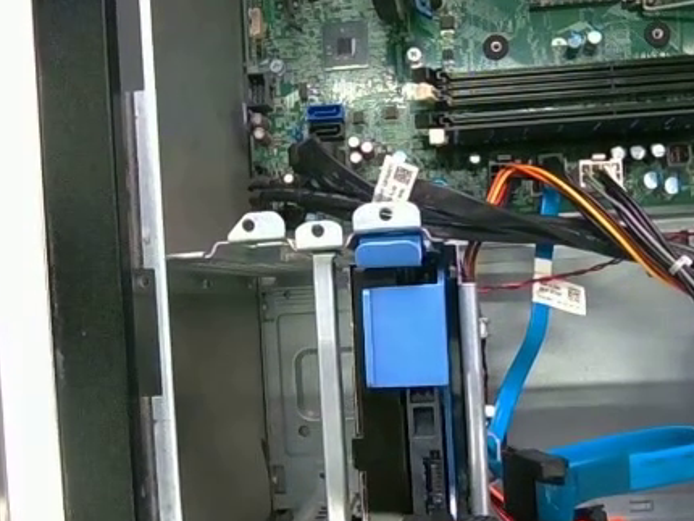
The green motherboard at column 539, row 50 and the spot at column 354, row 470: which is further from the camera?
The green motherboard at column 539, row 50.

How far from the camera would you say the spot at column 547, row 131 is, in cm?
28.5 centimeters.

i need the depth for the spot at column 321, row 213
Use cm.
29.2 centimeters.

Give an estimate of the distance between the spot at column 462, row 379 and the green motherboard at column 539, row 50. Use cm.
19.3 centimeters.

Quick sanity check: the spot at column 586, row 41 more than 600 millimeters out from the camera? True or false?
False.

